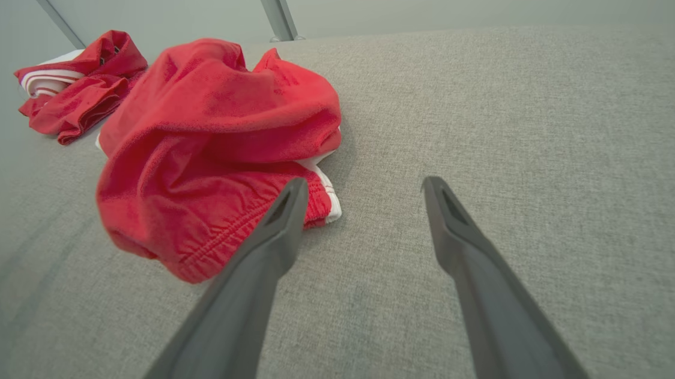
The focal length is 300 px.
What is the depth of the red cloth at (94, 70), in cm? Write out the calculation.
Actual size: about 15.5 cm
Endpoints: (28, 117), (133, 44)
Size in pixels = sqrt((133 - 28)^2 + (117 - 44)^2) = 128 px
Distance from the camera = focal length * actual size / size in pixels = 300 * 15.5 / 128 = 36.3 cm
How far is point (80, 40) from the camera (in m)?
1.036
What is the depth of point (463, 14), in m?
0.550
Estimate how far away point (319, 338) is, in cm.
13.4
